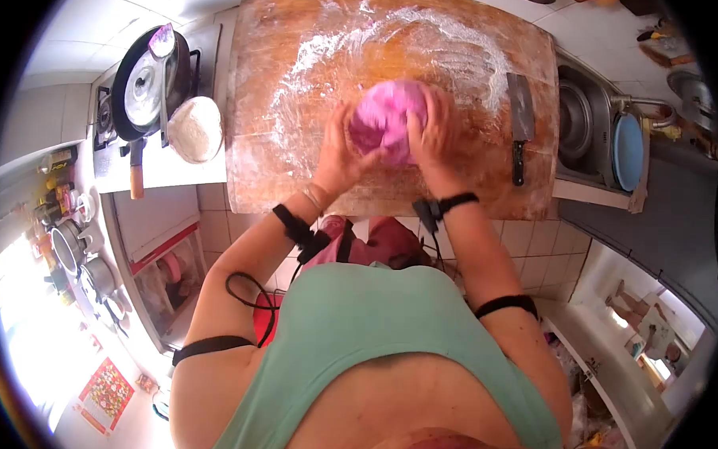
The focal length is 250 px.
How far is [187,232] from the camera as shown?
132.0cm

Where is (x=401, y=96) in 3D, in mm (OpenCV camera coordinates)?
(71, -216, 369)

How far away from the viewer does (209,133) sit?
47.9 cm

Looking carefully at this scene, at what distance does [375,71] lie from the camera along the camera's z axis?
1.460 ft

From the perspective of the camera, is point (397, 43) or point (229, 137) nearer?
point (397, 43)

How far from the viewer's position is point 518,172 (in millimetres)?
500

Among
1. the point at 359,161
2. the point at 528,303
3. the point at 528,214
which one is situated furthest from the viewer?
the point at 528,214

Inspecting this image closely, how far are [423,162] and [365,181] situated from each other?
0.454 feet

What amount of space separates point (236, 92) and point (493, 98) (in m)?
0.598

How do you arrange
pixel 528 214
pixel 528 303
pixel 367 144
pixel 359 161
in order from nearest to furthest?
pixel 528 303
pixel 359 161
pixel 367 144
pixel 528 214

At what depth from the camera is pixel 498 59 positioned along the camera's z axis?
41.8 cm

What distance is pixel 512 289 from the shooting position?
0.973ft

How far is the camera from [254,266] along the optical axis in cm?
33.9

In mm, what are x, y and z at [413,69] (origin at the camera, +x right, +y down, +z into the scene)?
(116, -334, 441)

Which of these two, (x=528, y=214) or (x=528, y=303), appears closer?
(x=528, y=303)

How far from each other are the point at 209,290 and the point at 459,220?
16.28 inches

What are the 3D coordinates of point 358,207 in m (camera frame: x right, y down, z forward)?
(-0.002, -0.038, 0.550)

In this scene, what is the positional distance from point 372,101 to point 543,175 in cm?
50.2

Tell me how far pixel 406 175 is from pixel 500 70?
14.53 inches

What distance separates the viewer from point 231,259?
12.72 inches

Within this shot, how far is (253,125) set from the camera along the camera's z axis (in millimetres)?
490

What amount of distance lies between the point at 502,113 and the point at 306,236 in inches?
20.53

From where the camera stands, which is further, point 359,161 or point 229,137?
point 229,137
